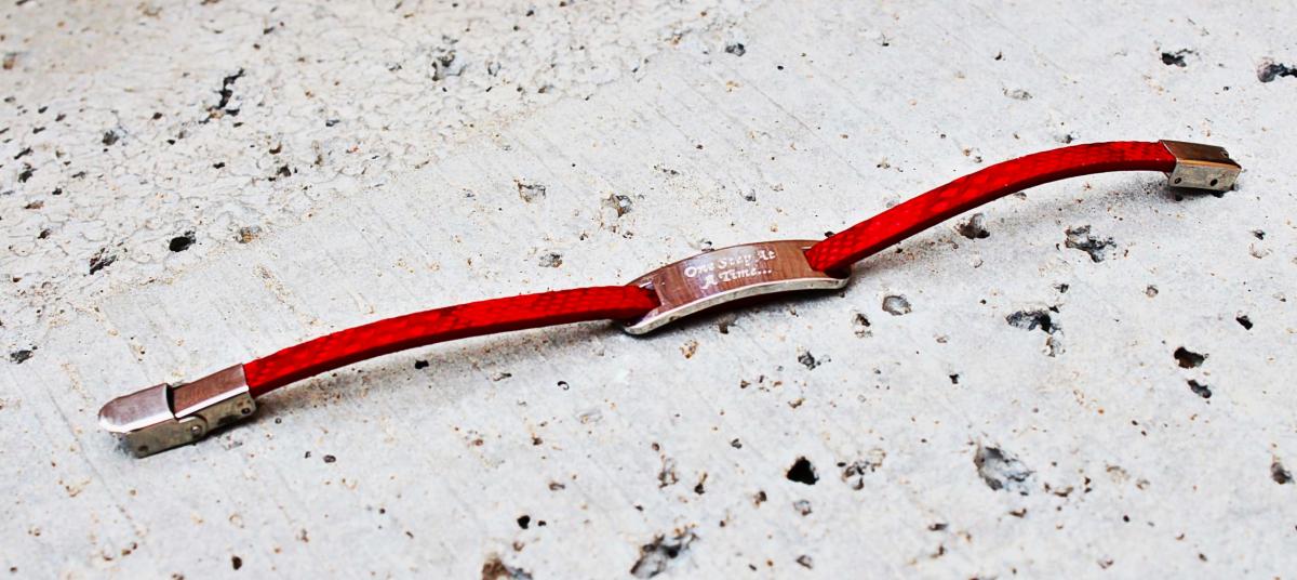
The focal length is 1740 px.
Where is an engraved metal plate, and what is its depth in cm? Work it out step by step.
Position in the image: (729, 279)
Edge pixels: (623, 326), (848, 279)
Size in the image = sqrt((848 - 623)^2 + (326 - 279)^2) = 230 px
Physical size ≈ 3.8 cm
Distance = focal length * physical size / size in the image = 1740 * 3.8 / 230 = 28.7 cm
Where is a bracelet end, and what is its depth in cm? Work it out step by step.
Position in the image: (177, 411)
Edge pixels: (104, 429), (251, 393)
Size in the image = sqrt((251 - 104)^2 + (429 - 393)^2) = 151 px
Physical size ≈ 2.3 cm
Distance = focal length * physical size / size in the image = 1740 * 2.3 / 151 = 26.5 cm
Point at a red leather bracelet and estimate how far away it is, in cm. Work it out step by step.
Position in the image: (637, 298)
Edge pixels: (99, 422), (1220, 149)
Size in the image = sqrt((1220 - 99)^2 + (422 - 149)^2) = 1154 px
Physical size ≈ 18.7 cm
Distance = focal length * physical size / size in the image = 1740 * 18.7 / 1154 = 28.2 cm
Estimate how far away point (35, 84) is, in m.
0.333
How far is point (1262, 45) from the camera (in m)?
0.335
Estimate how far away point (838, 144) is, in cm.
31.7
